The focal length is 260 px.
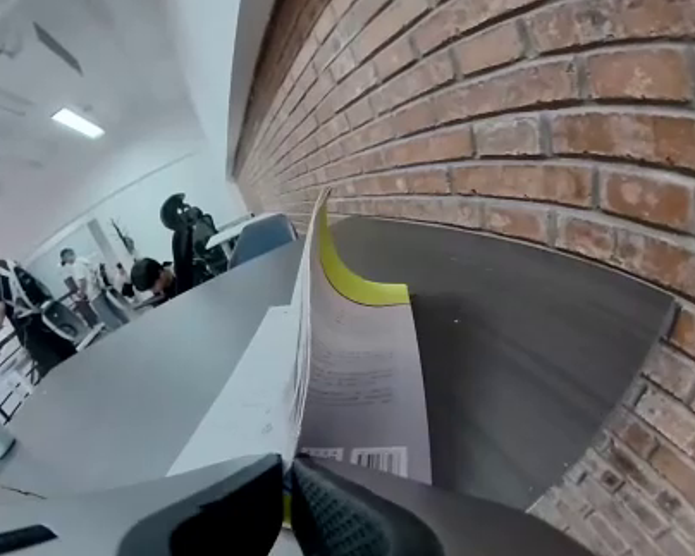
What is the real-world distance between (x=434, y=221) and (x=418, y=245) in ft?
0.349

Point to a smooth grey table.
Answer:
(541,338)

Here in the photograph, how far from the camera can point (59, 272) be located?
2.901 meters

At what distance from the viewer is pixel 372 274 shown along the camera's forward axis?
1.301ft

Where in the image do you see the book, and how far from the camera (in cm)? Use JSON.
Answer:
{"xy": [365, 376], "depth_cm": 18.7}

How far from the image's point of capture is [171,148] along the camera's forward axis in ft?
11.561

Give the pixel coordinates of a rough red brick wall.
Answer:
(559,74)

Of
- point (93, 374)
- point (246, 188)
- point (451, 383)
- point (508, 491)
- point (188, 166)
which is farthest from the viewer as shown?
point (188, 166)

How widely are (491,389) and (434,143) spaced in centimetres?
42.1

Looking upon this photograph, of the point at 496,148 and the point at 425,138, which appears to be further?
the point at 425,138

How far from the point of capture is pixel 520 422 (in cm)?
13.9

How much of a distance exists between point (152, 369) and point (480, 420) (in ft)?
1.355

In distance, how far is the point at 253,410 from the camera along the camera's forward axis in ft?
0.620

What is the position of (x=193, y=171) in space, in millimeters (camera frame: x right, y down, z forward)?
(-2408, -1858, 3775)

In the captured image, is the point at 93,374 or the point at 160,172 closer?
the point at 93,374

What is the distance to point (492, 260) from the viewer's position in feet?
1.121

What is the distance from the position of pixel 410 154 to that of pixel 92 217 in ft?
16.532

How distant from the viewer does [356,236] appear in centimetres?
62.2

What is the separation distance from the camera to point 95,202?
3077mm

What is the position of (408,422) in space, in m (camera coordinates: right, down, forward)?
(0.043, 0.091, 0.155)
